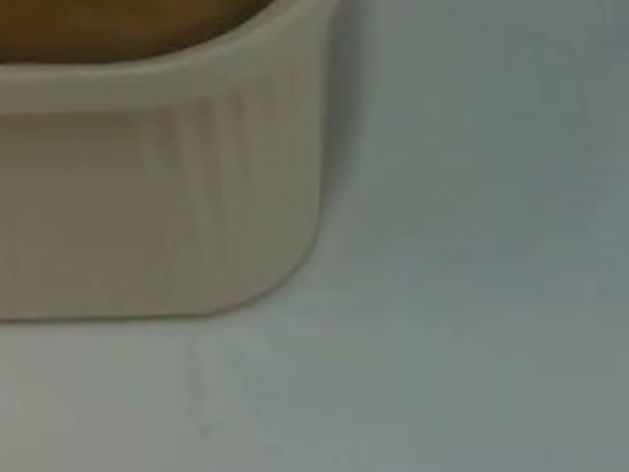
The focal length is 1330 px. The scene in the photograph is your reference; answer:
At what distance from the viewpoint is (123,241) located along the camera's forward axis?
0.471 m

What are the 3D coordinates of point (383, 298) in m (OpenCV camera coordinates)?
(0.026, 0.024, 0.512)

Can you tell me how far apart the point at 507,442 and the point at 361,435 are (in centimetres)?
5.2

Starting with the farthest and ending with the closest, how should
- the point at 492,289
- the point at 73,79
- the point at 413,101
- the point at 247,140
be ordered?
1. the point at 413,101
2. the point at 492,289
3. the point at 247,140
4. the point at 73,79

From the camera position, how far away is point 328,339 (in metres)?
0.499

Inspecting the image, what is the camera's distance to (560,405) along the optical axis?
0.469m

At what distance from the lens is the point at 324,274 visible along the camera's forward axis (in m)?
0.524

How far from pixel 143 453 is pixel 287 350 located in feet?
0.218

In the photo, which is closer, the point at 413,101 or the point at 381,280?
the point at 381,280

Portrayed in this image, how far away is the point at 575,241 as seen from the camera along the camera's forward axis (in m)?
0.525

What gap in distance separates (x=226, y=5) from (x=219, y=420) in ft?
0.482

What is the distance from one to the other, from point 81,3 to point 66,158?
0.171ft

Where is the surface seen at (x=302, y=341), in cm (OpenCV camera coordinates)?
(-0.5, 4.0, 49.9)

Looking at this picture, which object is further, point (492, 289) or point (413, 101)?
point (413, 101)

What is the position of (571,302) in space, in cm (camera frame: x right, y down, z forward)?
(9.8, 2.5, 50.3)

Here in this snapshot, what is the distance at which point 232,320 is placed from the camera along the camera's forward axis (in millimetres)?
510

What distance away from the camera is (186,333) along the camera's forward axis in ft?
1.663

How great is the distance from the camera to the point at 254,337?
1.651 feet

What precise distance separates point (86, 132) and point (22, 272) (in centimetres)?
8.2

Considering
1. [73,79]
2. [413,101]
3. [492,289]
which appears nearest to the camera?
[73,79]

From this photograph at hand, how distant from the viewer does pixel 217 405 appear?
0.482 m

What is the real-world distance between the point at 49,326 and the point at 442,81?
0.683ft
